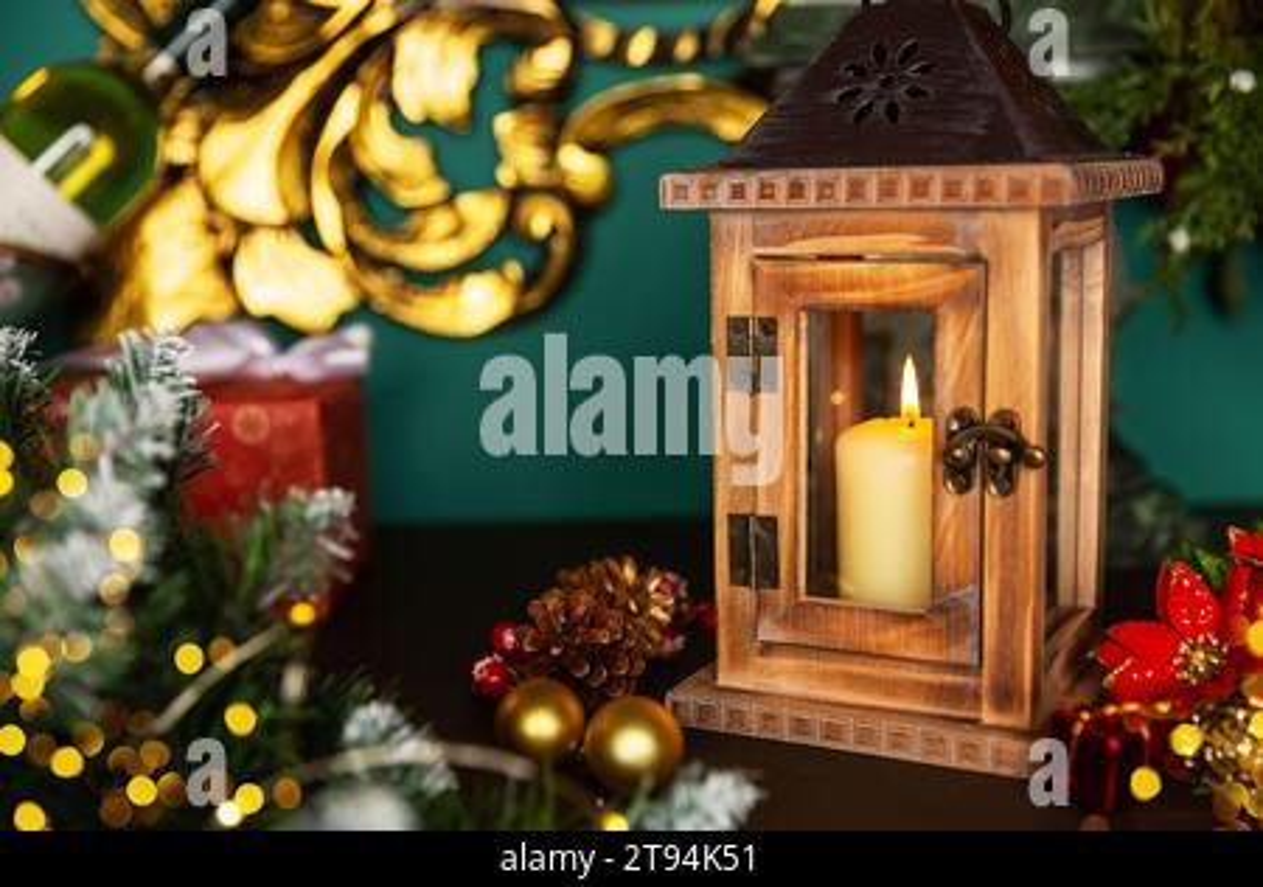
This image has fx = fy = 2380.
1. Is the gold ornament ball at <632, 745> small enough across to fit a 0.7 in opening?
[A] No
[B] Yes
A
2. Looking at the picture, what's the actual width of the pine cone?
[A] 2 in
[B] 3 in
[C] 7 in
[D] 5 in
A
3. In this image, which is closer: the red gift box at <270, 416> or the pine cone?
[A] the red gift box
[B] the pine cone
B
4. Determine the length of the lit candle.
[A] 4 in
[B] 2 in
A
5. Distance between the gold ornament ball at <632, 745> and the lit candle at <888, 506> please
[A] 2 in
[B] 1 in
[C] 4 in
[D] 6 in
D
